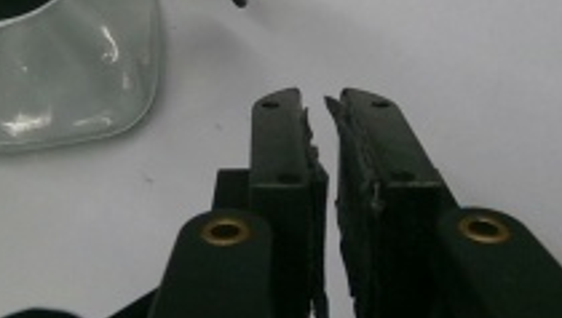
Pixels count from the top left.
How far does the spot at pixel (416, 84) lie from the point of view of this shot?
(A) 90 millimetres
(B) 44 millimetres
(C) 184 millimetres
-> (C)
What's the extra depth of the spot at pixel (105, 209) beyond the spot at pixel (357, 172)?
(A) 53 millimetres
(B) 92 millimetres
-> (B)
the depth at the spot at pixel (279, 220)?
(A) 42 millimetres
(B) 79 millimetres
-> (B)
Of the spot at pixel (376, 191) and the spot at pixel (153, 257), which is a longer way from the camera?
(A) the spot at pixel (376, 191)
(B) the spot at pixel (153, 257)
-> (B)
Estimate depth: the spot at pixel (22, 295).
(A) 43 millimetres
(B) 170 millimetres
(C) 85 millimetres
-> (B)
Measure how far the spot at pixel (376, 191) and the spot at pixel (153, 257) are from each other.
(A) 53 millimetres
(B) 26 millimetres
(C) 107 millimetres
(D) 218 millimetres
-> (C)
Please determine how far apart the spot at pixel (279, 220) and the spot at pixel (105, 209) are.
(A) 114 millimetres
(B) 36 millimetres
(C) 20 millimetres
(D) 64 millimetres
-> (A)
